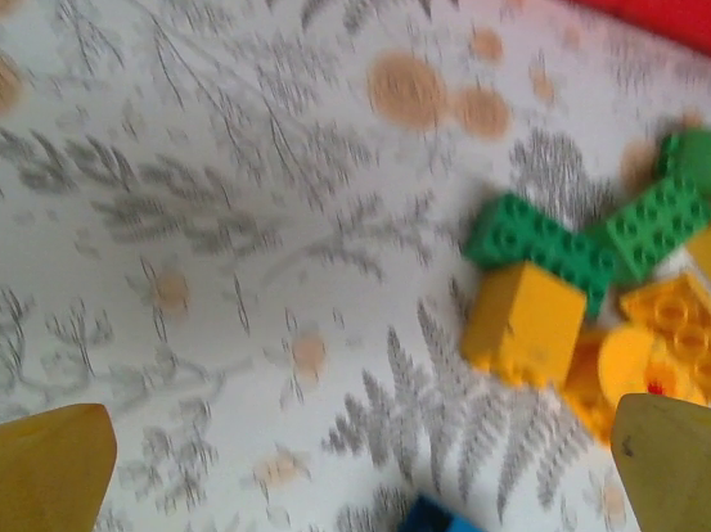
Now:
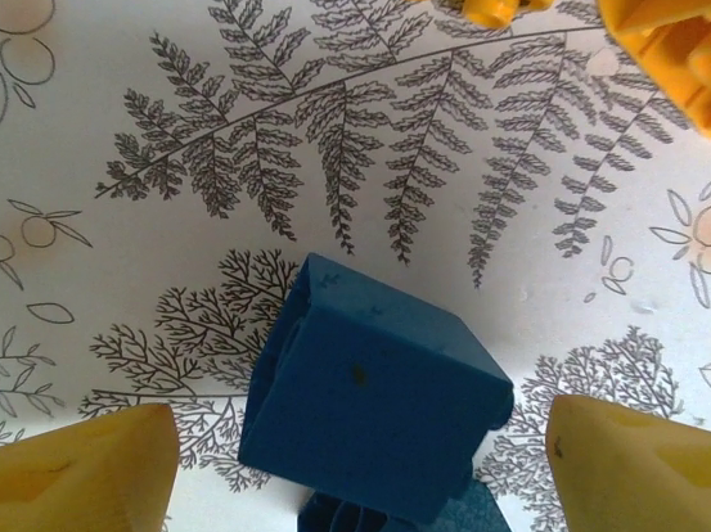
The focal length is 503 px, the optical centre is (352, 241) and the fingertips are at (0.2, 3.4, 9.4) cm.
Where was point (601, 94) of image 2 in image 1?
[554, 420]
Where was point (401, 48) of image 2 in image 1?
[469, 389]
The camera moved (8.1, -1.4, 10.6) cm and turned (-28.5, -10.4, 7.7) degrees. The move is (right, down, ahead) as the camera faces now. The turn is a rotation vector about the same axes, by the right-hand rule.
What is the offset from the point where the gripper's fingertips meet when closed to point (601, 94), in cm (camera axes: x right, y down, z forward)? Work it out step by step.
Same point in image 1: (554, 420)
Lens distortion: small
Without the rotation = (554, 420) rotated by (28.5, 10.4, -7.7) degrees = (668, 130)
Parallax in x = 668 - 601 = 67 px
Pixels from centre = 668 - 352 = 316 px
Depth = (focal length * move right - pixels from centre * move ahead) / parallax = (503 * 8.1 - 316 * 10.6) / 67 = (4074.3 - 3349.6) / 67 = 724.7 / 67 = 10.8 cm
Right of the camera = (x - centre x) * depth / focal length = (601 - 352) * 10.8 / 503 = 5.3 cm
Down from the camera = (y - centre y) * depth / focal length = (94 - 241) * 10.8 / 503 = -3.2 cm
From the fingertips = (right, down, depth) - fingertips = (5.3, -3.2, 10.8) - (0.2, 3.4, 9.4) = (5.1, -6.6, 1.4) cm
Would the fingertips close on that exact spot? no
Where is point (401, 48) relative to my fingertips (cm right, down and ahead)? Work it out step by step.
Same point in image 1: (469, 389)
Lens distortion: small
Without the rotation = (469, 389) rotated by (28.5, 10.4, -7.7) degrees = (573, 110)
Parallax in x = 573 - 401 = 172 px
Pixels from centre = 573 - 352 = 221 px
Depth = (focal length * move right - pixels from centre * move ahead) / parallax = (503 * 8.1 - 221 * 10.6) / 172 = (4074.3 - 2342.6) / 172 = 1731.7 / 172 = 10.1 cm
Right of the camera = (x - centre x) * depth / focal length = (401 - 352) * 10.1 / 503 = 1.0 cm
Down from the camera = (y - centre y) * depth / focal length = (48 - 241) * 10.1 / 503 = -3.9 cm
From the fingertips = (right, down, depth) - fingertips = (1.0, -3.9, 10.1) - (0.2, 3.4, 9.4) = (0.8, -7.3, 0.7) cm
Would the fingertips close on that exact spot? no
